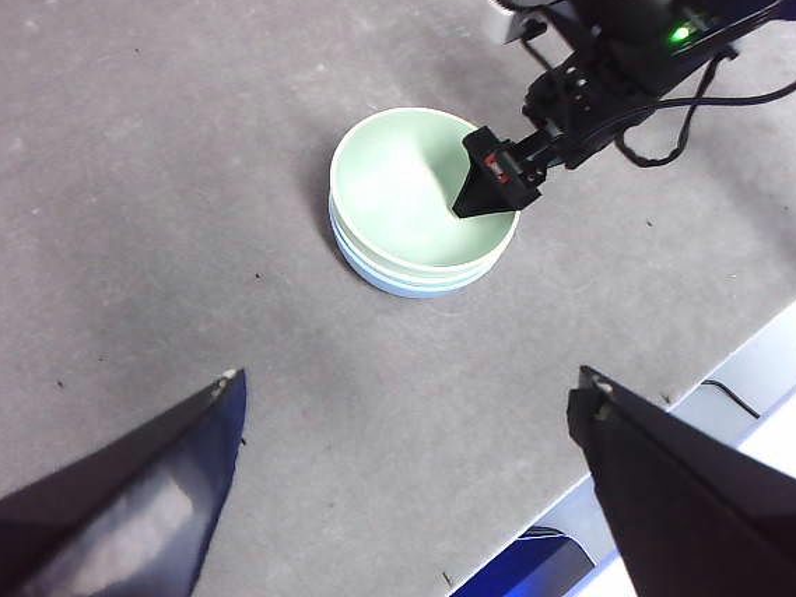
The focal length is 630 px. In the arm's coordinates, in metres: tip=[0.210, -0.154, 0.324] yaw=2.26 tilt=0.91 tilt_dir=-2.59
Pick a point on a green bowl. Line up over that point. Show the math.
Green bowl: pixel (402, 162)
Spot straight below the gripper: (324, 559)
Gap right in the picture ≈ 0.041 m
Gap up in the picture ≈ 0.285 m
Picture right, in the arm's axes = (cos(yaw), sin(yaw)) = (cos(2.26), sin(2.26)) = (-0.636, 0.772)
Picture up, in the arm's axes = (-sin(yaw), cos(yaw)) = (-0.772, -0.636)
Move = gap right * picture right + gap up * picture up = 0.041 * (-0.636, 0.772) + 0.285 * (-0.772, -0.636) = (-0.246, -0.150) m
Target = tip + move = (0.210, -0.154) + (-0.246, -0.150) = (-0.036, -0.304) m
Distance to move = sqrt((-0.246)^2 + (-0.150)^2) = 0.288 m
Lined up to begin with (within 0.02 m)? 0.288 >= 0.02, so no
